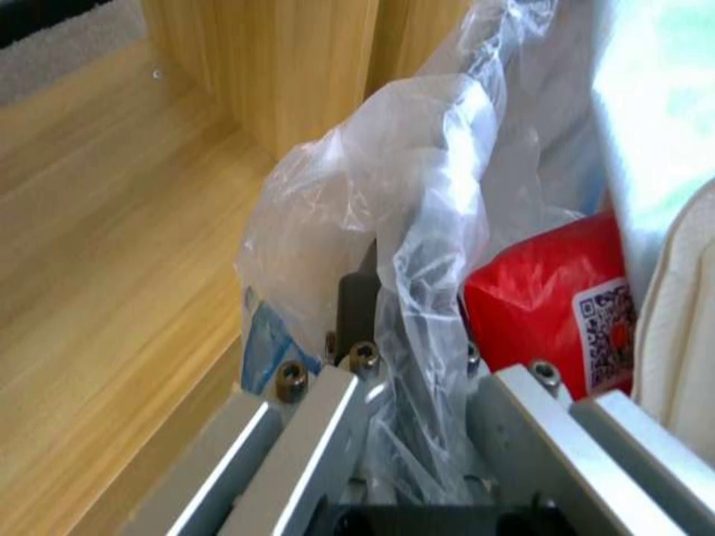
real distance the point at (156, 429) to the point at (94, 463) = 51 mm.
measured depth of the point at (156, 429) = 341 mm.
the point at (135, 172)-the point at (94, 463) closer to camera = The point at (94, 463).
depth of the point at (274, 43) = 379 mm.
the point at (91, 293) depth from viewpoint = 378 mm.
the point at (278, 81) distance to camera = 405 mm.
